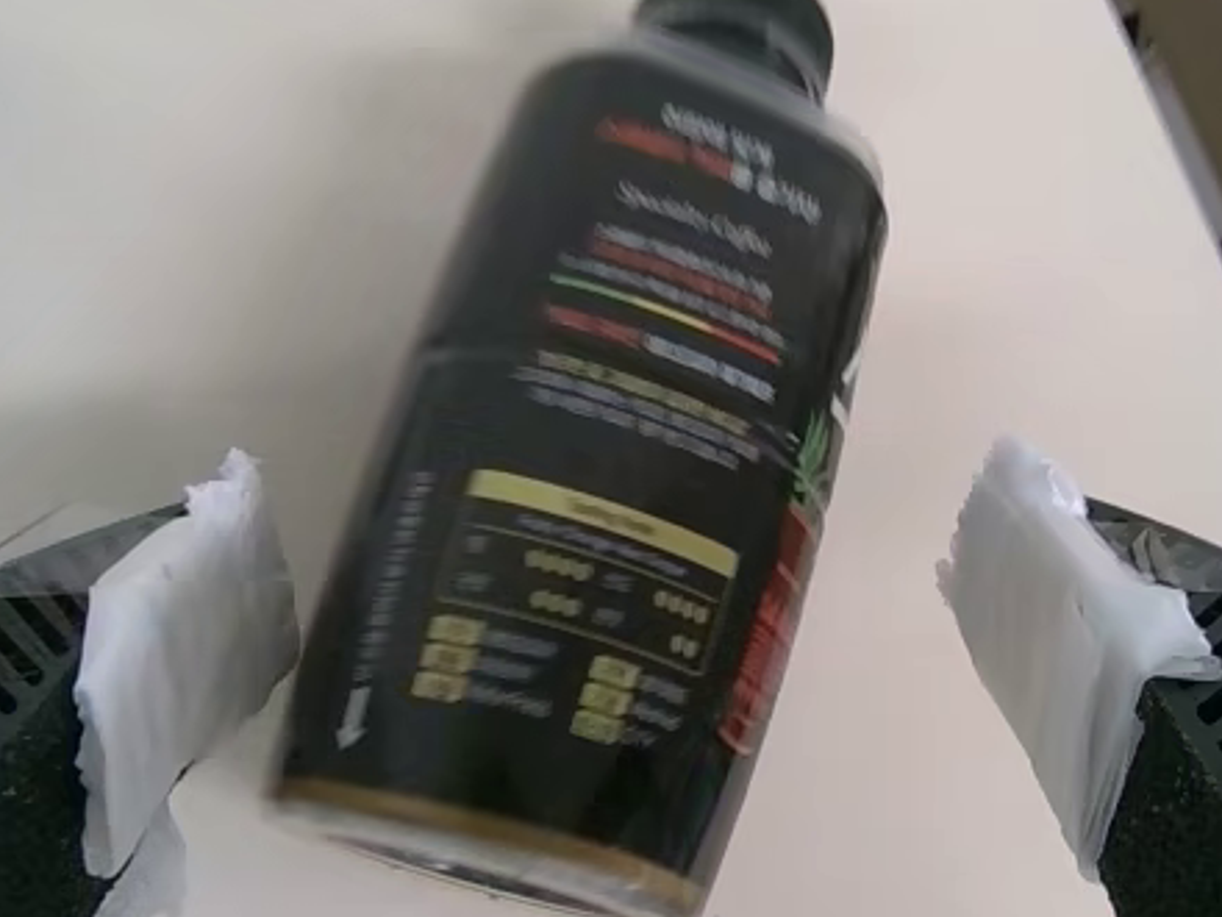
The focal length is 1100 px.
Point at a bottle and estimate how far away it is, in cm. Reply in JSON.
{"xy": [598, 468], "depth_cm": 12.6}
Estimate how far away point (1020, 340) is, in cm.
26.4
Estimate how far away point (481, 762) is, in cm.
11.5
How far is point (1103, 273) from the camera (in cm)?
28.0
